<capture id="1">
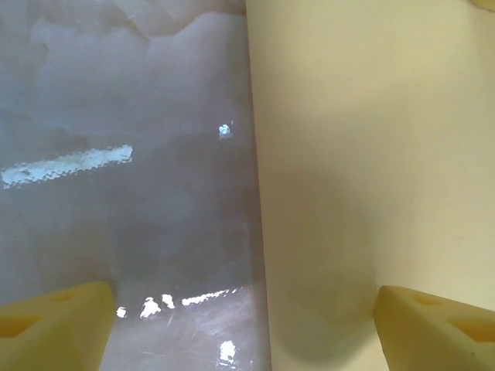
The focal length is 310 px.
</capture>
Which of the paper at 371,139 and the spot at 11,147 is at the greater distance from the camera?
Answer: The paper at 371,139
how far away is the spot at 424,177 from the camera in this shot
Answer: Approximately 113 millimeters
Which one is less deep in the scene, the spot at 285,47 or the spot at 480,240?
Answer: The spot at 285,47
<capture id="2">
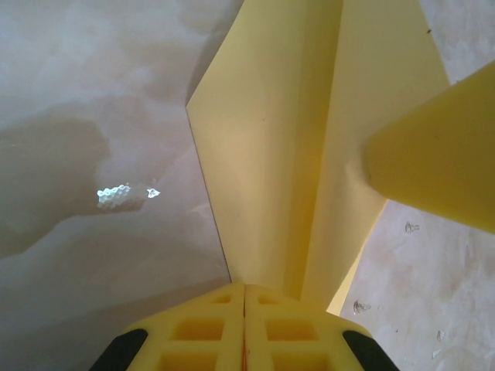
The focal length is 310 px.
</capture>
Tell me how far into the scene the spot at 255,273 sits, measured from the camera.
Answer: Approximately 99 millimeters
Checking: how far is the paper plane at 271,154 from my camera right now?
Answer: Approximately 103 millimeters
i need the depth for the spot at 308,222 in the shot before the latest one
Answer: Approximately 107 millimeters
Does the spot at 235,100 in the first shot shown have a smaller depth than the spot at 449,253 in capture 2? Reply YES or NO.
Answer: YES
